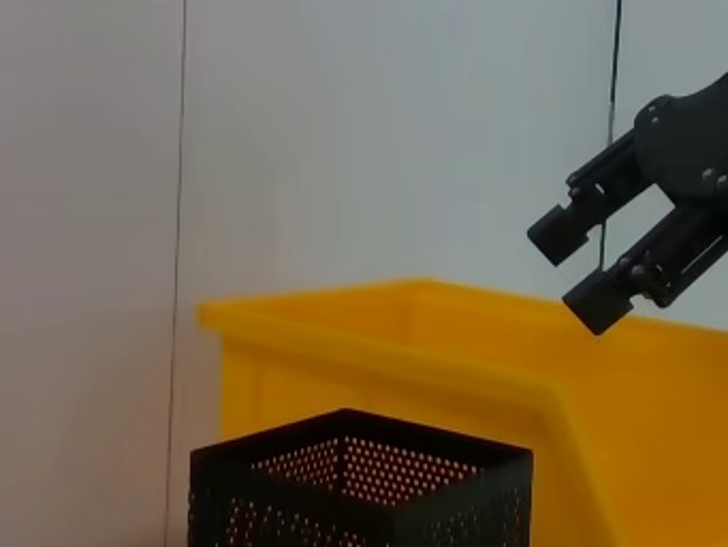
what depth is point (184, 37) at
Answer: Approximately 57.2 centimeters.
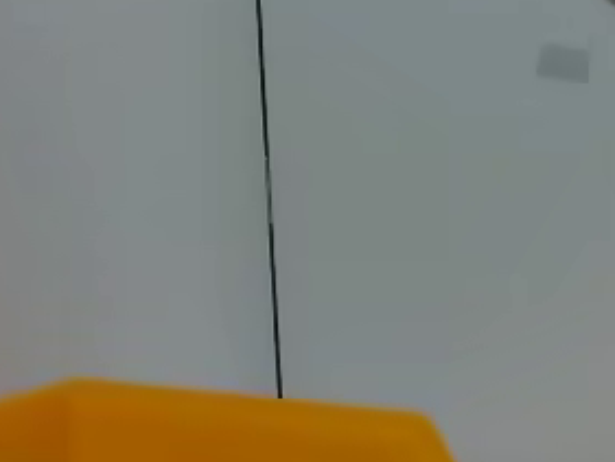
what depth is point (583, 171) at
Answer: Approximately 81.1 centimeters.
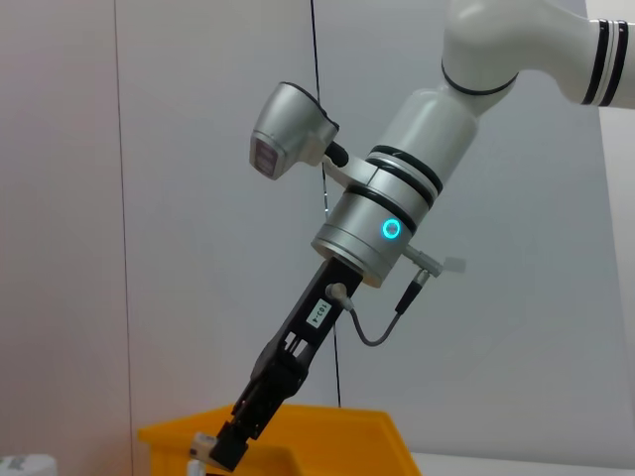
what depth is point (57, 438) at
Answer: Approximately 53.0 centimeters.
